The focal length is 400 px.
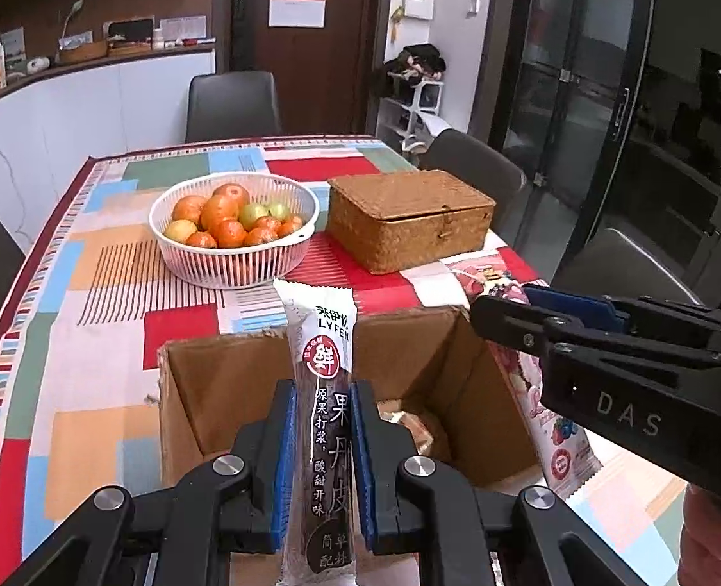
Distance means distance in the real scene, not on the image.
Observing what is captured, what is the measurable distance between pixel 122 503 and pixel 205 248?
42.6 cm

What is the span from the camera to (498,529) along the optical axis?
0.223 ft

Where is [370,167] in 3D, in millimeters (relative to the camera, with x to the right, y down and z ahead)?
(28, -308, 932)

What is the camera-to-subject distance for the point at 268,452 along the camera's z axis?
0.09 meters

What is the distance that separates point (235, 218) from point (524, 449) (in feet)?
1.58

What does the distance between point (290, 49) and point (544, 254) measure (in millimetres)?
1763

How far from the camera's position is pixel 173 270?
0.50 meters

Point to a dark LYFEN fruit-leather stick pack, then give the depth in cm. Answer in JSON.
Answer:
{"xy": [325, 433], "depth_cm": 10.8}

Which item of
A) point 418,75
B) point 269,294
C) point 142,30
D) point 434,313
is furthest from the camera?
point 418,75

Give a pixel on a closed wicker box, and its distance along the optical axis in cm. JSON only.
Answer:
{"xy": [408, 218], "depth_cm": 53.8}

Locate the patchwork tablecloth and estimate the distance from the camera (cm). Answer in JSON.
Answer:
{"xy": [84, 318], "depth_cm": 41.9}

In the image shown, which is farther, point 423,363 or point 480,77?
point 480,77

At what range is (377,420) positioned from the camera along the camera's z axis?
0.336ft

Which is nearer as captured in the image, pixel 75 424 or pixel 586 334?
pixel 586 334

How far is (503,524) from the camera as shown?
0.226 feet

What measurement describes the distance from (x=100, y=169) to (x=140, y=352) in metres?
0.69

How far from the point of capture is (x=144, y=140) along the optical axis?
155.2 centimetres

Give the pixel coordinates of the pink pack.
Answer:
[552,420]

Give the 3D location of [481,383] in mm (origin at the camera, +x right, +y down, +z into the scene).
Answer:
(96, 70, 294)

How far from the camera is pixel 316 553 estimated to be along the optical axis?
94 millimetres

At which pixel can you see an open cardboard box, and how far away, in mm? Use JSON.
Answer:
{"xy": [225, 369], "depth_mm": 255}

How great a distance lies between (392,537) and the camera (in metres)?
0.07
